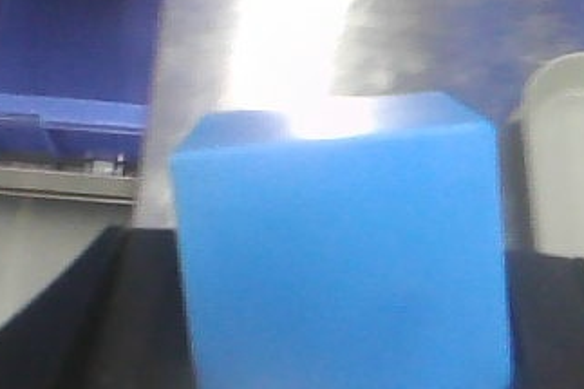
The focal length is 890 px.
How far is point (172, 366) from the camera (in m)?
0.093
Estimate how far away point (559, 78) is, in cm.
36.0
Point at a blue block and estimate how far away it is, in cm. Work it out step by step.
Location: (342, 266)
Edge pixels: (185, 286), (501, 255)
Span in pixels = √((501 − 185)² + (286 − 255)²) = 318 px
Real span ≈ 3.3 cm
Depth = focal length × real span / span in pixels = 890 × 3.3 / 318 = 9.2 cm
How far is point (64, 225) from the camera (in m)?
1.045
